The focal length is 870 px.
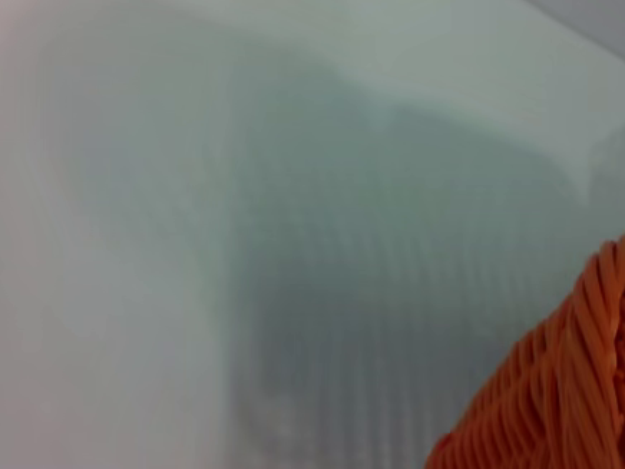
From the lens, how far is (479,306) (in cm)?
37.7

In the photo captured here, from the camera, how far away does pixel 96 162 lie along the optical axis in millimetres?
269

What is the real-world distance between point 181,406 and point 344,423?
0.07 meters

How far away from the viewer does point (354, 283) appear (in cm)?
32.9

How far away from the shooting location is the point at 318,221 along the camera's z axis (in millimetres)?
326

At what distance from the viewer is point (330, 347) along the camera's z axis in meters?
0.31

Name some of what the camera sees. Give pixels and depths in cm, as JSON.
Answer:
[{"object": "bare table", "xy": [330, 256], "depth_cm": 32.5}]

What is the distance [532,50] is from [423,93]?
113 mm

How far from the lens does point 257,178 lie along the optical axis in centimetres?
31.2

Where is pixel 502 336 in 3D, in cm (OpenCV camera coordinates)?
(8.3, 4.5, 38.1)

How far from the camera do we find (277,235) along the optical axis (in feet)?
1.02

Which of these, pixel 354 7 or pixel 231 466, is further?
pixel 354 7

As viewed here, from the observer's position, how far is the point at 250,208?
305 mm

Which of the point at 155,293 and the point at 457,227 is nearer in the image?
the point at 155,293

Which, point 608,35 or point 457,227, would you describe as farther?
point 608,35

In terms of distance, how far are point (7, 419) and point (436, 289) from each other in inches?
7.33

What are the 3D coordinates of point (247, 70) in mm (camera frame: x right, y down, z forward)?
(-24, -60, 324)

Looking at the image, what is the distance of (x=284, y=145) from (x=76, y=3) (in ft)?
0.29
